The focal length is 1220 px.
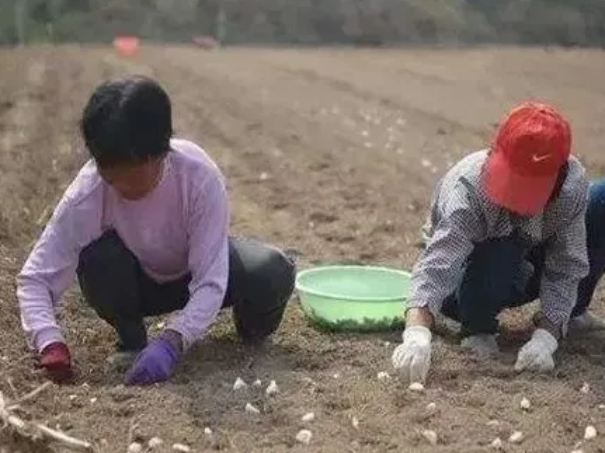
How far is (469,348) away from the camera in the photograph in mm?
3214

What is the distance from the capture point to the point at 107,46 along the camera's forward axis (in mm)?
15534

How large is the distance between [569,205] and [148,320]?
1321mm

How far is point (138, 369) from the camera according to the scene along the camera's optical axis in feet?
9.43

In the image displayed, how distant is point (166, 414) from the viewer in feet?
8.91

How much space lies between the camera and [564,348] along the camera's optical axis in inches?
131

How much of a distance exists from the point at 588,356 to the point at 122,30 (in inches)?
527

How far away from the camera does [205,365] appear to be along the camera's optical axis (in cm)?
314

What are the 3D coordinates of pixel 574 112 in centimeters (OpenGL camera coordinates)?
(218, 91, -974)

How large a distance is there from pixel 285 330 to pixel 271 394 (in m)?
0.63

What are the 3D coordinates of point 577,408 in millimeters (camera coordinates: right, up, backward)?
(633, -420, -2797)

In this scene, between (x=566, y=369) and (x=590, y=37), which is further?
(x=590, y=37)

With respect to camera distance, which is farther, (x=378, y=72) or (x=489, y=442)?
(x=378, y=72)

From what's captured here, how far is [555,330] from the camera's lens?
312 cm

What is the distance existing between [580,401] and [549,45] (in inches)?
552

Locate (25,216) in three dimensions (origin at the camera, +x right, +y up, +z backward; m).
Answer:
(-1.14, 0.04, -5.09)

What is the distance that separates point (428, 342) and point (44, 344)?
91 cm

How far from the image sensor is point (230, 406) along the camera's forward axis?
281 centimetres

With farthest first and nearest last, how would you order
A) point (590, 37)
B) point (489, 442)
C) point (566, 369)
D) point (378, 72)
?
point (590, 37) → point (378, 72) → point (566, 369) → point (489, 442)

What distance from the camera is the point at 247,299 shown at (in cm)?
321

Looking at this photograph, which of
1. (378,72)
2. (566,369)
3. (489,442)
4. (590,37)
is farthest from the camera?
(590,37)

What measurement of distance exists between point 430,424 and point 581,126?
6.61 m
